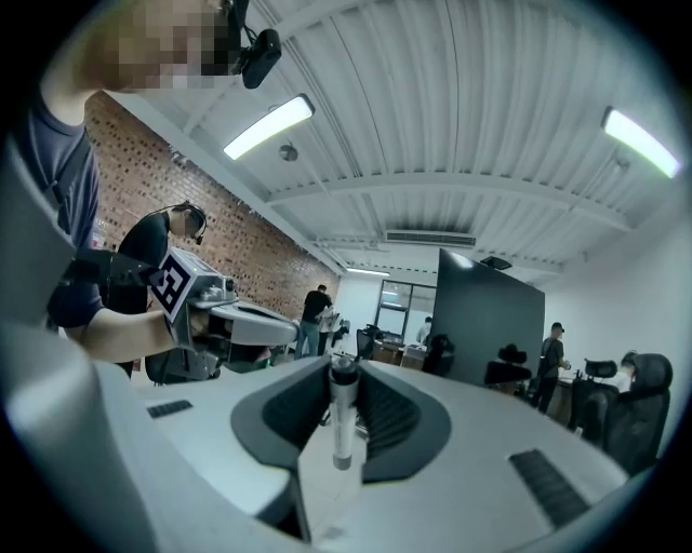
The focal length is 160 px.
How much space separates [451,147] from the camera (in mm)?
1144

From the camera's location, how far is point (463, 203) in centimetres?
175.6

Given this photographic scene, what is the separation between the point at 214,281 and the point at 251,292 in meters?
2.815

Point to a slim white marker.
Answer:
(343,416)

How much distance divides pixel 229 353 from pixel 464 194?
2.456m

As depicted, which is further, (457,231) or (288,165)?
(457,231)

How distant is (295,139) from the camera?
149.0cm

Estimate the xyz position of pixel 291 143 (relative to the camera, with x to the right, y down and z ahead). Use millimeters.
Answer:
(-602, -1510, 1485)

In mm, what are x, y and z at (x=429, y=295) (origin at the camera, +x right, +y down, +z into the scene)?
(2295, 509, 4085)

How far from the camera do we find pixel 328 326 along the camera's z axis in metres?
3.434

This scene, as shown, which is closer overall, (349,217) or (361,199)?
(361,199)

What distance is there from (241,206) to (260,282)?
1.329m

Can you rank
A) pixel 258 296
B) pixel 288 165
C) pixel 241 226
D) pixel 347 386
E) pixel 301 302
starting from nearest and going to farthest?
pixel 347 386 → pixel 288 165 → pixel 241 226 → pixel 258 296 → pixel 301 302

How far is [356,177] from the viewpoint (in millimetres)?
1890

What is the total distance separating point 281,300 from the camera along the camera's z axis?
3267 mm

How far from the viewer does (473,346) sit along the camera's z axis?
683 millimetres

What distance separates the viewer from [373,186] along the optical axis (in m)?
1.749

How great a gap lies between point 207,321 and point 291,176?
2.579 metres
